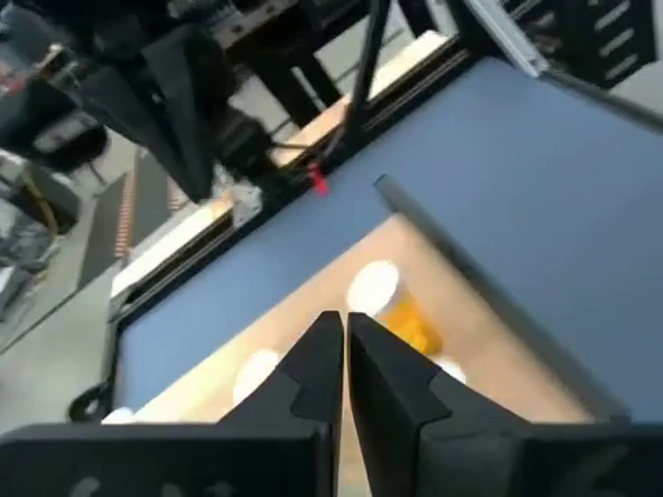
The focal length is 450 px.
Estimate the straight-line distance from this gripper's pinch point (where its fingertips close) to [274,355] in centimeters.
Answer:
12.9

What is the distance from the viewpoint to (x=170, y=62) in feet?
0.682

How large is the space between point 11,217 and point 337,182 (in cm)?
447.9

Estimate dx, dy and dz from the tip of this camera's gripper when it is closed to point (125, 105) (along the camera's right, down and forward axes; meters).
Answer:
(-0.105, -0.090, 0.104)

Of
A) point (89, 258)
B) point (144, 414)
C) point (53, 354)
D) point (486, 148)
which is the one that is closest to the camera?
point (144, 414)

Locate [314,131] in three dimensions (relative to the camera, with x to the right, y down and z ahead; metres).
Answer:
(-0.031, -0.199, 0.764)

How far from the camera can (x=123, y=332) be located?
74.6 cm

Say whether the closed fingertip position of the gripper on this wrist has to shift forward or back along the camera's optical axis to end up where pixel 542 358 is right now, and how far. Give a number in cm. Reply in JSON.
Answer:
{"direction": "forward", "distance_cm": 8.5}

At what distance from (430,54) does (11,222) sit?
4524mm

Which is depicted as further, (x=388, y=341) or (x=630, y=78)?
(x=630, y=78)

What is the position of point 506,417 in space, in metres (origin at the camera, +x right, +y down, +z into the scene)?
(0.023, 0.022, 0.059)

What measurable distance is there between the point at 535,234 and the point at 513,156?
115 millimetres

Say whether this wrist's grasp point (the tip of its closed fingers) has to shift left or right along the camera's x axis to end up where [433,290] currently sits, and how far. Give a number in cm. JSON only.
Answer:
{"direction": "right", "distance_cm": 5.7}

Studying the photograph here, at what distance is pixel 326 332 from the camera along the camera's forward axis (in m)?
0.091

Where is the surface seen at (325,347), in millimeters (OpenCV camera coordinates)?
(-1, 18, 83)

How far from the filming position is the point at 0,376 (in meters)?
3.006

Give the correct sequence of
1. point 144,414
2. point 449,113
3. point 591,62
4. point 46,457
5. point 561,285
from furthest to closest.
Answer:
point 591,62 → point 449,113 → point 561,285 → point 144,414 → point 46,457

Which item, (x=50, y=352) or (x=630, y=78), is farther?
(x=50, y=352)

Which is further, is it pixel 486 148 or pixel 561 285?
pixel 486 148

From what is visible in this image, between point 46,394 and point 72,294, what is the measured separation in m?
0.848

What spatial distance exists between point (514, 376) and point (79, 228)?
14.513 feet

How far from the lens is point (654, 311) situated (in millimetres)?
338

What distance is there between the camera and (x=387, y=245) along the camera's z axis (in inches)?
12.32

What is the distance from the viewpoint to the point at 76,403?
2.103 ft

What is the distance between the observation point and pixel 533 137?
0.508m

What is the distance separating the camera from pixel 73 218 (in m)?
4.043

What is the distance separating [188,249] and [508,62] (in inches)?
22.18
